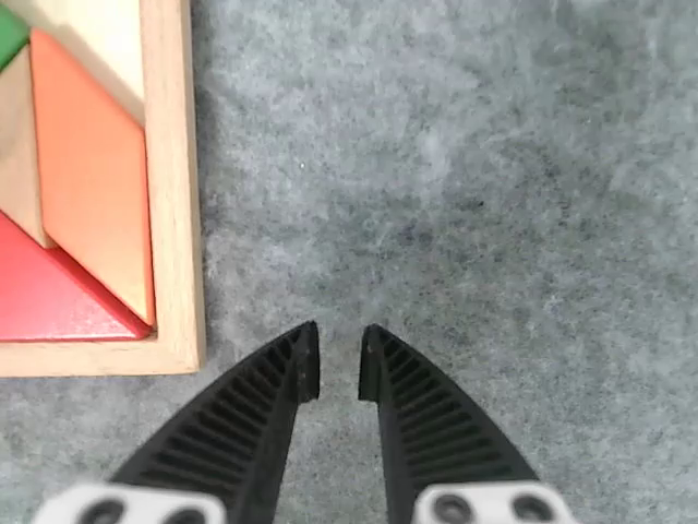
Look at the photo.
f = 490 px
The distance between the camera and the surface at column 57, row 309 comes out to 124 millimeters.
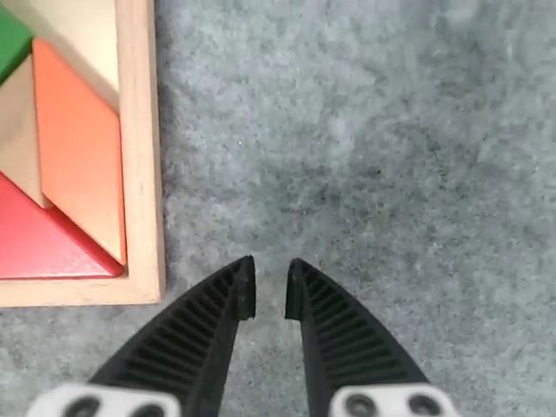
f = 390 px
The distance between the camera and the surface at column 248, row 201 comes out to 139 millimeters.
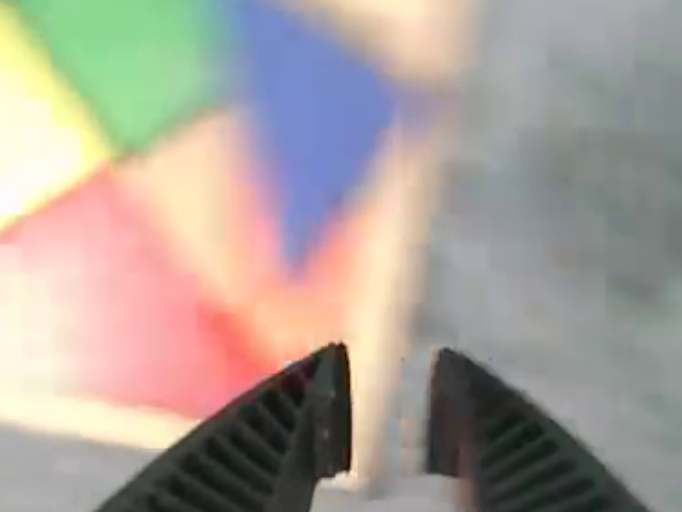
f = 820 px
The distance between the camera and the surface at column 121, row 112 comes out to 165 millimeters.
